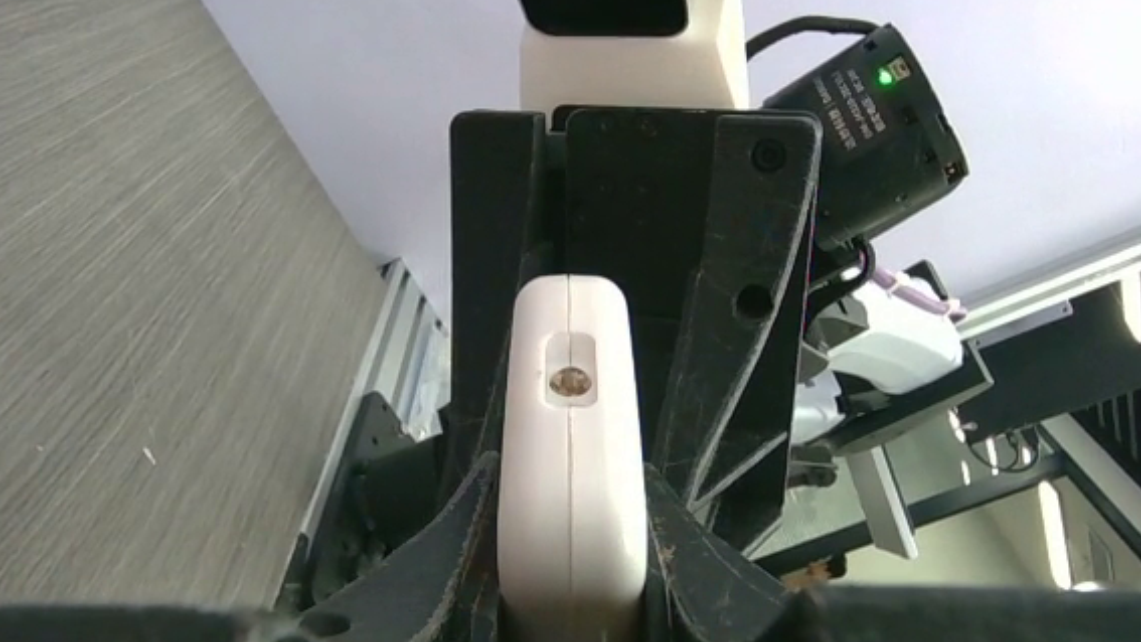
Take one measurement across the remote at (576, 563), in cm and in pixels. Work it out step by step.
True span ≈ 1.6 cm
Endpoints: (498, 563), (646, 563)
Span in the image = 646 − 498 = 148 px
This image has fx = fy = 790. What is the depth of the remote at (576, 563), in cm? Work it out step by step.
Distance from the camera = focal length × true span ÷ span in the image = 790 × 1.6 ÷ 148 = 8.5 cm
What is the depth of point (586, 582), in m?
0.083
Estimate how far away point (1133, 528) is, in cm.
374.1
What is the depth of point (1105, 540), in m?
3.865
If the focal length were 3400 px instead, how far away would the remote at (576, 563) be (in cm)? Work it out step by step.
Distance from the camera = focal length × true span ÷ span in the image = 3400 × 1.6 ÷ 148 = 36.8 cm
